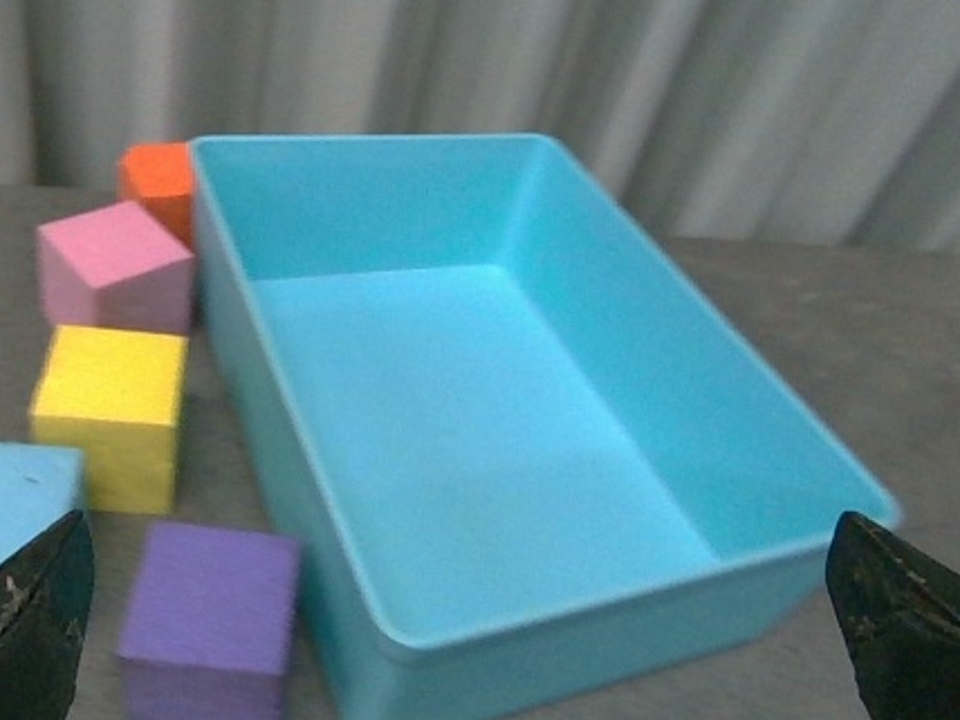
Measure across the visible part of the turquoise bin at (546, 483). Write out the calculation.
Actual span ≈ 24.8 cm
Opposite edges: (254, 463), (711, 309)
Apparent span = √((711 - 254)² + (463 - 309)²) = 482 px
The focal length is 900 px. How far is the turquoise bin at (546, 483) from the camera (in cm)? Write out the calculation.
Depth = focal length × actual span / apparent span = 900 × 24.8 / 482 = 46.3 cm
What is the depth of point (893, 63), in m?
0.69
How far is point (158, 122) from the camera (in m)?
0.63
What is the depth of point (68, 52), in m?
0.61
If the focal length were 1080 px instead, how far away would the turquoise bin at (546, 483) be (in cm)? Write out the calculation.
Depth = focal length × actual span / apparent span = 1080 × 24.8 / 482 = 55.6 cm
